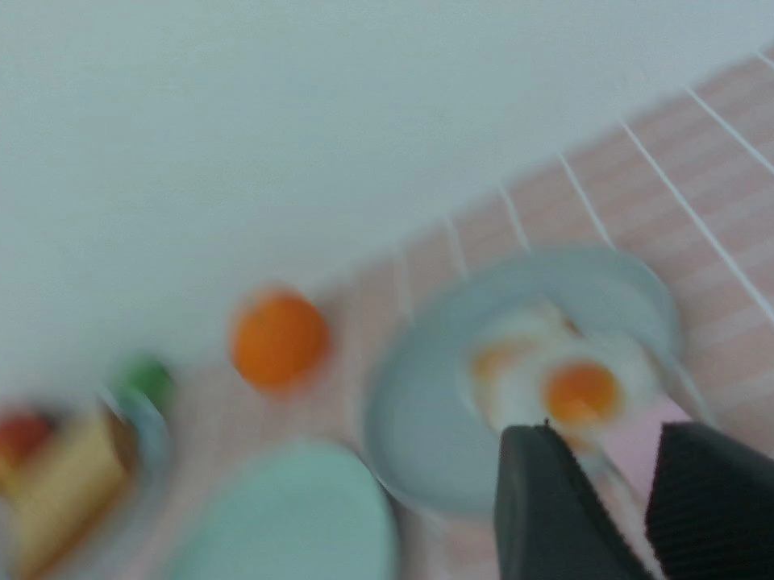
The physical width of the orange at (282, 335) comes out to 7.4 cm.
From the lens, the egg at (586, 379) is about 35.9 cm away.
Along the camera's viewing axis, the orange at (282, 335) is 52.5 cm out.
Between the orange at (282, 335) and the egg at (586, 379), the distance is 22.8 cm.
